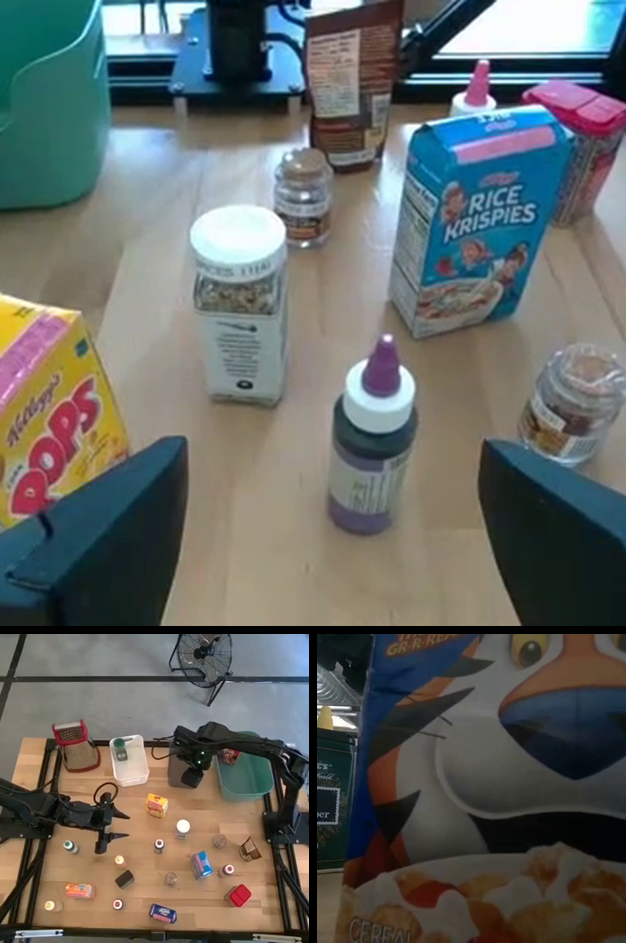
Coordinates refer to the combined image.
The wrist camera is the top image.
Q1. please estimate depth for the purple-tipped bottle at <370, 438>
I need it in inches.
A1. Depth: 10.0 inches.

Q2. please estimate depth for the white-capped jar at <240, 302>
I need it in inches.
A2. Depth: 11.9 inches.

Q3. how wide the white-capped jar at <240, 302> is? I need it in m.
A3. Somewhere near 0.045 metres.

